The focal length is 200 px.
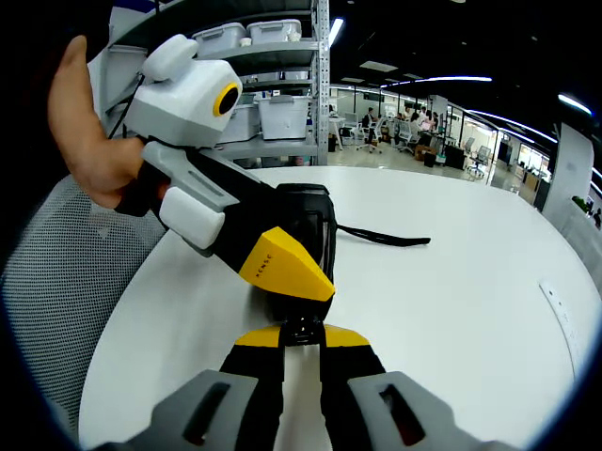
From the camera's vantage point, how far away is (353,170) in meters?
0.456

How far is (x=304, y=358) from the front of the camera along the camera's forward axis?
118mm

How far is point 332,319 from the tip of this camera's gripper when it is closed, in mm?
27

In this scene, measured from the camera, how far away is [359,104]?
16.042ft

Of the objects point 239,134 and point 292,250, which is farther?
point 239,134

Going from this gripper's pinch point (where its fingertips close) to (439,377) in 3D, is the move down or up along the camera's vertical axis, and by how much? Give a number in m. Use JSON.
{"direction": "down", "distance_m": 0.044}

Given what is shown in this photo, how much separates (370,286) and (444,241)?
0.479ft

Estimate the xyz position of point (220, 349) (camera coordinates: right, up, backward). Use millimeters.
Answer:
(-62, -87, -120)

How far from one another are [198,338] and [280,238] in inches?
4.43

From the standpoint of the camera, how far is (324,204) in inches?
4.87

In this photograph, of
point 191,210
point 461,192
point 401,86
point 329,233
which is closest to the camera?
point 191,210

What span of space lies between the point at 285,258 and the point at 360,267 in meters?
0.123

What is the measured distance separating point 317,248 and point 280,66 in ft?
4.607

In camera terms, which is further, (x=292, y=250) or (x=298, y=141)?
(x=298, y=141)

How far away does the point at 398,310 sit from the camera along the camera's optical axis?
0.147 m

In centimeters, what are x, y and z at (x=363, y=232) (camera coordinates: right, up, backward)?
(7.0, 0.0, -23.0)

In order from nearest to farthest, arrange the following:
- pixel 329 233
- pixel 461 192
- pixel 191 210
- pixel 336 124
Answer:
pixel 191 210 → pixel 329 233 → pixel 461 192 → pixel 336 124

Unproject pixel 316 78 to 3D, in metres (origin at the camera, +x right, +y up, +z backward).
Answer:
(0.087, 1.107, -1.111)

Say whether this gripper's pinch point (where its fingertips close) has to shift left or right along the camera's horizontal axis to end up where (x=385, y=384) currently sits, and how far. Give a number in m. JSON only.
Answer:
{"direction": "right", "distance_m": 0.023}

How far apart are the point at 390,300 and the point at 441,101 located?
646.3cm

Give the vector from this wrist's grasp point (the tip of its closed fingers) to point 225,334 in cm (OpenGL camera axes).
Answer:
(-6.5, -1.7, -0.6)

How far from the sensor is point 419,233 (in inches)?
9.40

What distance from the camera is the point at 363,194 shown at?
0.337 metres

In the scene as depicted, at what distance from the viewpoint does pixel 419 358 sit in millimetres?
108

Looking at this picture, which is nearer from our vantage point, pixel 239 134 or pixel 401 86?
pixel 239 134

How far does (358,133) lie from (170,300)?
475.3cm

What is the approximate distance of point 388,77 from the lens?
4.157 metres
